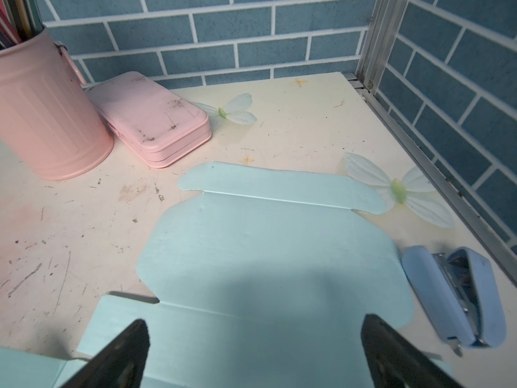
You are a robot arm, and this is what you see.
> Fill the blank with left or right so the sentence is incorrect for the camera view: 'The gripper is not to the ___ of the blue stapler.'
left
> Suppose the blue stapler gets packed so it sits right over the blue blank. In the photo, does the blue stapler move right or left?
left
